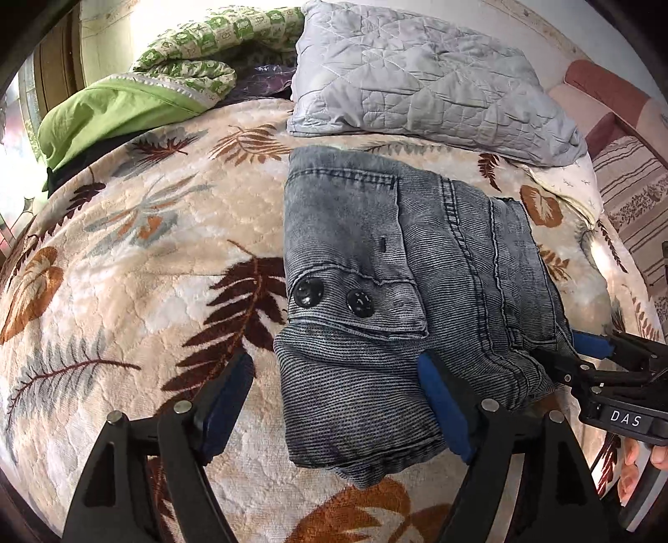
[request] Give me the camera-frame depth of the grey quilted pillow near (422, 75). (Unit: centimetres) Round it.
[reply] ~29 centimetres.
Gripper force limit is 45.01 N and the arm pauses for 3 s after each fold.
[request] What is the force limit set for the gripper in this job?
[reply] The gripper force limit is 45.01 N.
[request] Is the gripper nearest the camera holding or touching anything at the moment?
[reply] It doesn't appear to be gripping anything, though its right jaw is at the edge of the folded denim.
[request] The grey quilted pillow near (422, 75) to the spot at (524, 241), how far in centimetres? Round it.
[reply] ~32 centimetres.
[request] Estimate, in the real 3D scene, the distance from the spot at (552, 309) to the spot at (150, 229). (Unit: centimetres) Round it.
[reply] ~36 centimetres.
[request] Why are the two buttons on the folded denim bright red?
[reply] They aren't red; the two buttons on the denim are black.
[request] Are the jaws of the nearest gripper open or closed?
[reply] They are open.
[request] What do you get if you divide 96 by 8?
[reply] Dividing 96 by 8 gives 12.
